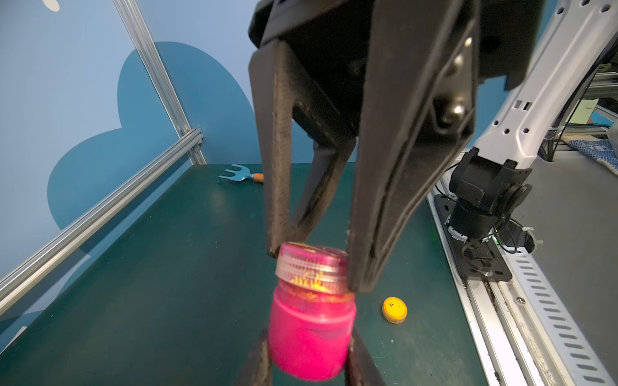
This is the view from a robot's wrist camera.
Next, the distance between the surface at x=253, y=337 and the surface at x=460, y=230. Use a full sentence.
=> Going straight from the surface at x=253, y=337 to the surface at x=460, y=230 covers 37.7 centimetres.
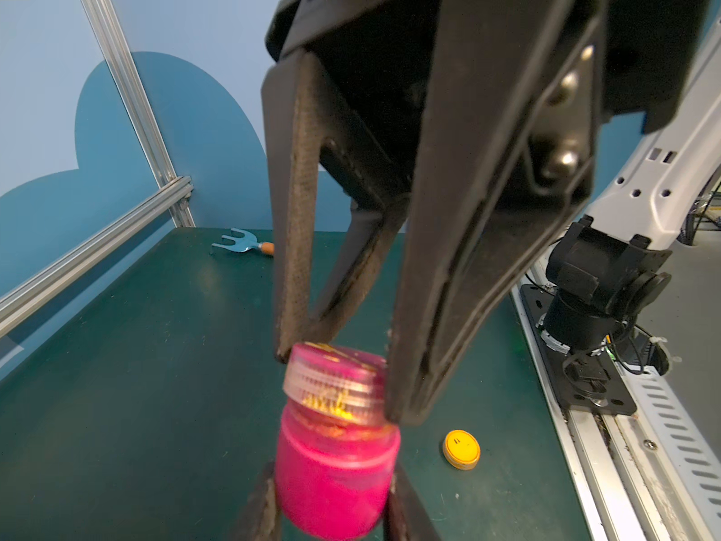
Next, the distance between the lid @ x=333, y=383 and the surface at x=25, y=281. Use a full sentence.
=> Going straight from the lid @ x=333, y=383 to the surface at x=25, y=281 covers 59.0 centimetres.
